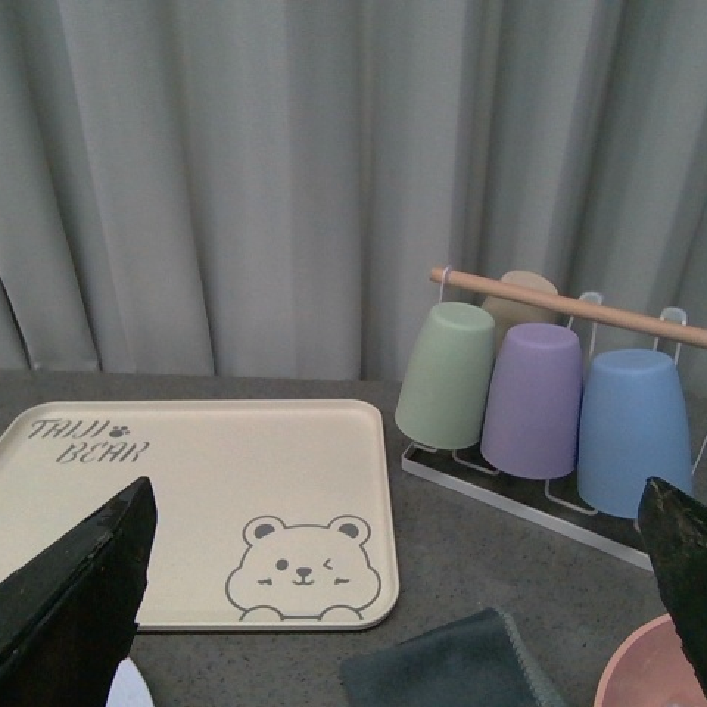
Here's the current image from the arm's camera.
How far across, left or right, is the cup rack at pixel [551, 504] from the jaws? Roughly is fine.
17 cm right

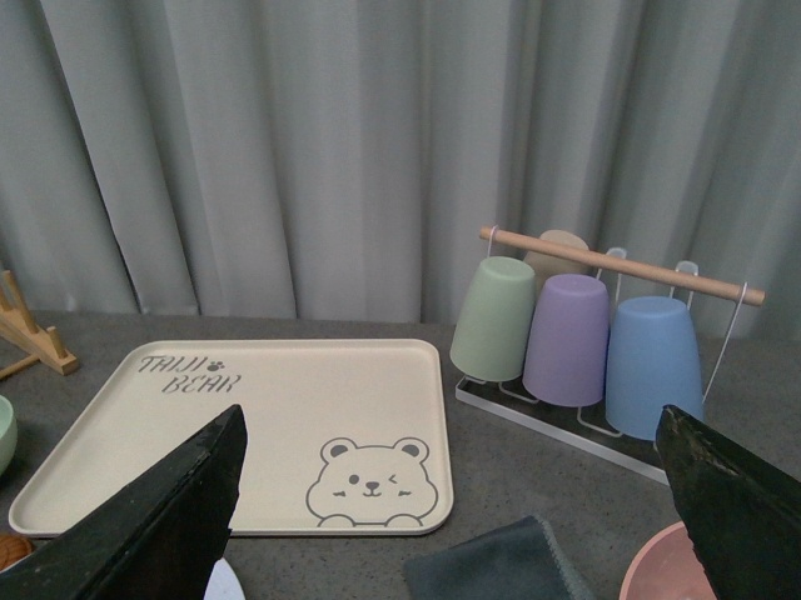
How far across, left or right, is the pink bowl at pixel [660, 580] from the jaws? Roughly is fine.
15 cm right

